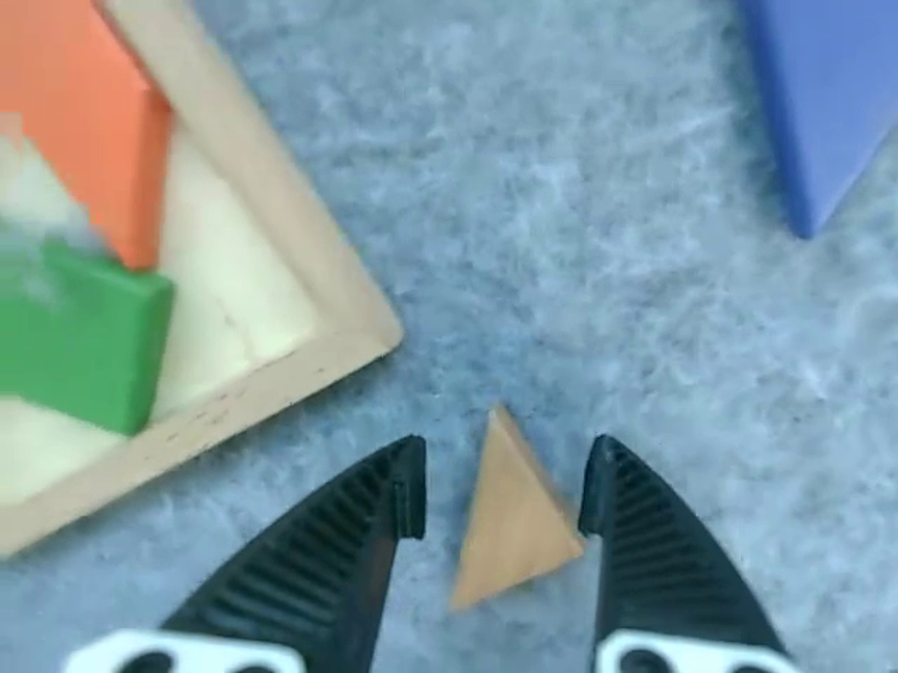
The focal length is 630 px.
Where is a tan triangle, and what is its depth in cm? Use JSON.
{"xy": [511, 519], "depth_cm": 12.7}
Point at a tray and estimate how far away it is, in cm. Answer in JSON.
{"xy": [305, 246], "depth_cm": 11.4}
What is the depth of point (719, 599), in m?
0.083
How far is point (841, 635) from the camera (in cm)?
13.8
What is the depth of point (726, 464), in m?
0.128
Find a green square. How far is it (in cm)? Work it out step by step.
Location: (79, 338)
Opposite edges: (54, 410), (93, 242)
Span in the image = √((93 − 54)² + (410 − 242)²) = 172 px
Actual span ≈ 3.6 cm
Depth = focal length × actual span / span in the image = 630 × 3.6 / 172 = 13.2 cm
